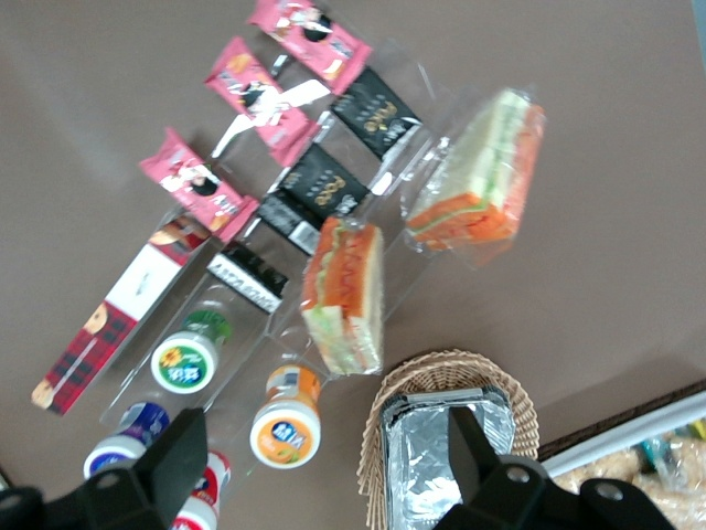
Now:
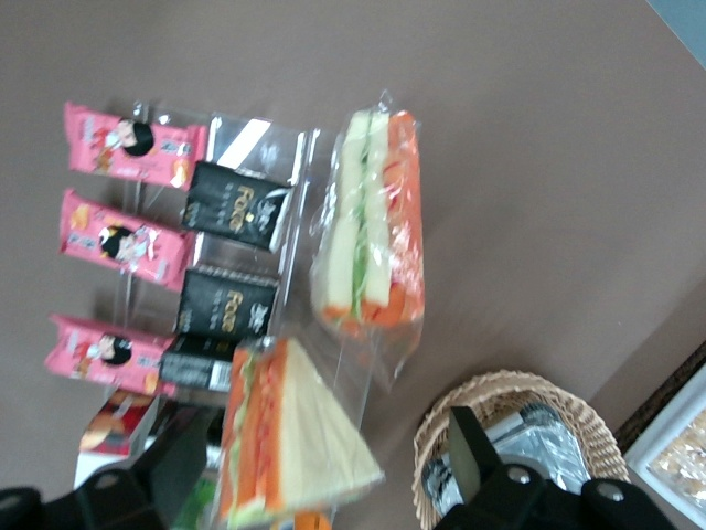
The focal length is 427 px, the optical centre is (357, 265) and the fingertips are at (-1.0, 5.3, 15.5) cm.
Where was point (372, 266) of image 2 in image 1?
[499, 185]
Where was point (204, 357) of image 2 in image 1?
[296, 213]
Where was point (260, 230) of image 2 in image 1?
[384, 140]
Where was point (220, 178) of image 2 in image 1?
[377, 87]
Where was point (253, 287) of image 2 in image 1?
[354, 181]
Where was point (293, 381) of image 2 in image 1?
[376, 253]
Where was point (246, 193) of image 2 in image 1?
[390, 108]
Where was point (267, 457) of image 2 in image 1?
[351, 286]
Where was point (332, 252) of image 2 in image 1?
[477, 162]
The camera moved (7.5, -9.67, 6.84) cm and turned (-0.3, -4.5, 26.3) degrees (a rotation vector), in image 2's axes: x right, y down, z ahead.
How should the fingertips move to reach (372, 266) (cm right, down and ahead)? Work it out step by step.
In image 1: (499, 185)
Lens distortion: small
Without the rotation = (499, 185) rotated by (0.3, 4.5, -26.3) degrees = (484, 117)
Parallax in y = 117 - 266 = -149 px
Pixels from centre = 117 - 265 = -148 px
Depth = (focal length × move down - pixels from centre × move ahead) / parallax = (427 × (-9.67) - (-148) × 6.84) / (-149) = (-4129.09 - (-1012.32)) / (-149) = -3116.77 / (-149) = 20.9 cm
Right of the camera = (x - centre x) × depth / focal length = (372 - 357) × 20.9 / 427 = 0.7 cm
Down from the camera = (y - centre y) × depth / focal length = (266 - 265) × 20.9 / 427 = 0.0 cm
Offset = (right, down, depth) - fingertips = (0.7, 0.0, 20.9) - (-1.0, 5.3, 15.5) = (1.7, -5.3, 5.4) cm
Would closing now pinch that exact spot? no
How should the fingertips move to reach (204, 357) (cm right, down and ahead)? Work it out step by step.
In image 1: (296, 213)
Lens distortion: small
Without the rotation = (296, 213) rotated by (0.3, 4.5, -26.3) degrees = (312, 236)
Parallax in y = 236 - 357 = -121 px
Pixels from centre = 236 - 265 = -29 px
Depth = (focal length × move down - pixels from centre × move ahead) / parallax = (427 × (-9.67) - (-29) × 6.84) / (-121) = (-4129.09 - (-198.36)) / (-121) = -3930.73 / (-121) = 32.5 cm
Right of the camera = (x - centre x) × depth / focal length = (204 - 357) × 32.5 / 427 = -11.6 cm
Down from the camera = (y - centre y) × depth / focal length = (357 - 265) × 32.5 / 427 = 7.0 cm
Offset = (right, down, depth) - fingertips = (-11.6, 7.0, 32.5) - (-1.0, 5.3, 15.5) = (-10.6, 1.7, 17.0) cm
Would closing now pinch that exact spot? no
